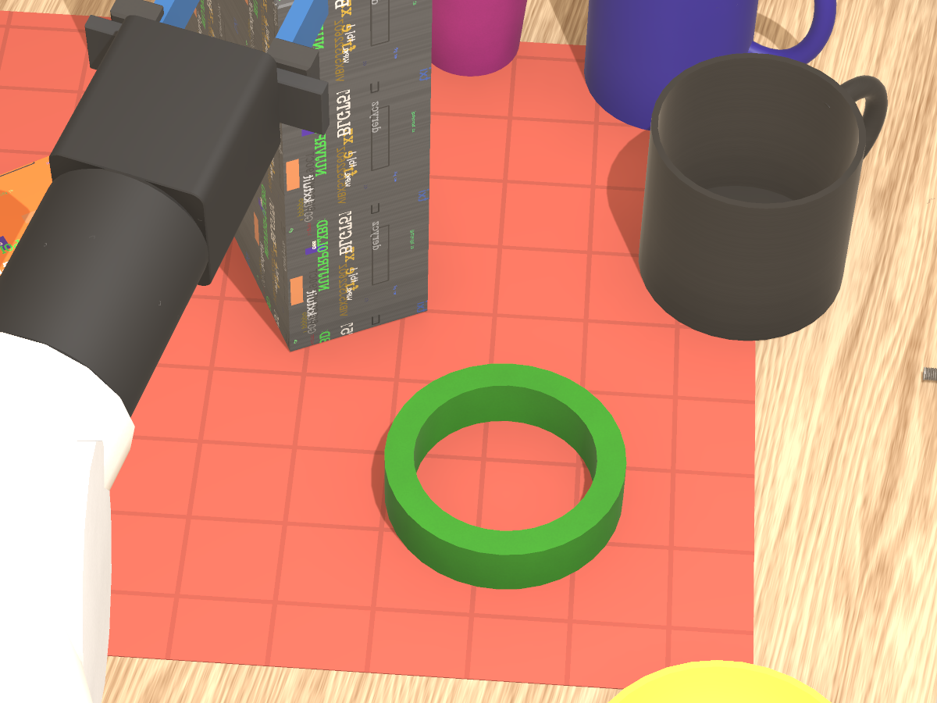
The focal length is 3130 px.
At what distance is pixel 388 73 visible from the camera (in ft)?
4.10

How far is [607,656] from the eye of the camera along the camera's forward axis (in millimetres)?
1260

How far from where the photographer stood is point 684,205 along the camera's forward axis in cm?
132.0

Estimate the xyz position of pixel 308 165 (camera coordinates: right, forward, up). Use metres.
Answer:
(-0.065, 1.272, 0.076)

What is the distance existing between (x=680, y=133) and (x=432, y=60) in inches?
5.87

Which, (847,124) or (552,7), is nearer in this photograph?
(847,124)

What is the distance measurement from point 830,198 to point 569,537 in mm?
183

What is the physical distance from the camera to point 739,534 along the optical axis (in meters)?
1.30

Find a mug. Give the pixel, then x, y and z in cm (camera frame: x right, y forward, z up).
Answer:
(754, 157), at (12.9, 140.6, 8.7)

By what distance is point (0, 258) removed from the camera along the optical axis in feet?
4.43

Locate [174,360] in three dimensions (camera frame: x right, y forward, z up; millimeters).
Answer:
(-127, 1354, -4)

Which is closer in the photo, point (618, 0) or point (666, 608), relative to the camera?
point (666, 608)

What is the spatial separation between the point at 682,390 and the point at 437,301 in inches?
4.58

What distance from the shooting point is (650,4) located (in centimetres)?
138.7

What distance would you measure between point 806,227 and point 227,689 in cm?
31.1

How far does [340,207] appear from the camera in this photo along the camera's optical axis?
51.16 inches

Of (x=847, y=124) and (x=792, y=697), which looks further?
(x=847, y=124)

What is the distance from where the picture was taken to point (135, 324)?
38.73 inches
